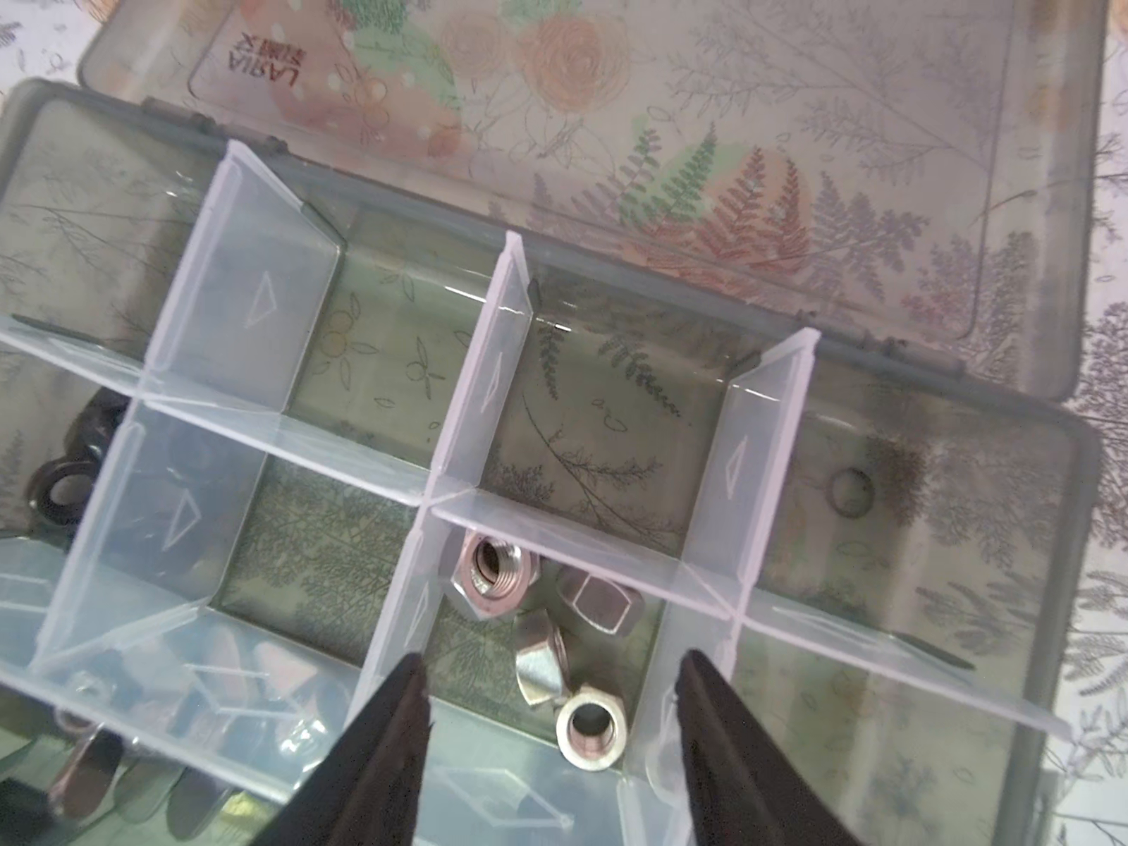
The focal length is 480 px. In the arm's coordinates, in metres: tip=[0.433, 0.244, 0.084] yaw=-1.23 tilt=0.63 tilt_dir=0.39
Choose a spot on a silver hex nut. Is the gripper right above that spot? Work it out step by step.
Silver hex nut: pixel (493, 577)
Going straight down, the gripper lands at: (554, 620)
Error right in the image ≈ -0.018 m
Error up in the image ≈ 0.012 m
Image right, in the arm's axes = (cos(yaw), sin(yaw)) = (cos(-1.23), sin(-1.23)) = (0.334, -0.942)
Image up, in the arm's axes = (-sin(yaw), cos(yaw)) = (0.942, 0.334)
Move = error right * image right + error up * image up = -0.018 * (0.334, -0.942) + 0.012 * (0.942, 0.334) = (0.005, 0.021) m
New position = tip + move = (0.433, 0.244) + (0.005, 0.021) = (0.438, 0.265) m
Length of the move = sqrt(0.005^2 + 0.021^2) = 0.022 m
Lined up (within 0.02 m)? 0.022 >= 0.02, so no
